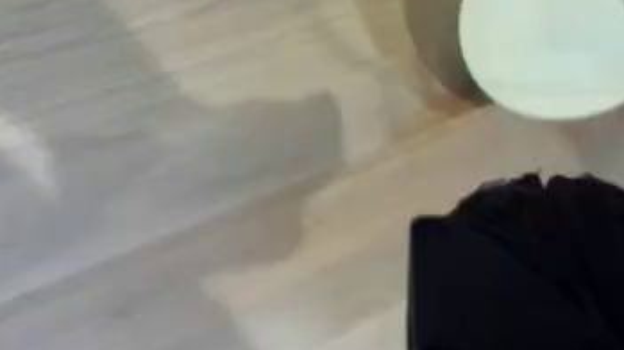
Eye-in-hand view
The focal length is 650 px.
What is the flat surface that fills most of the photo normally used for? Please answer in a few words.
Supporting things placed on it.
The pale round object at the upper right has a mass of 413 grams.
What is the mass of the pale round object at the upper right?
The pale round object has a mass of 413 grams.
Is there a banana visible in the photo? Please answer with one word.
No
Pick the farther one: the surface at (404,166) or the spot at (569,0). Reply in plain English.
The surface at (404,166) is more distant.
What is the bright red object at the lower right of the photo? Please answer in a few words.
That object is black, not red.
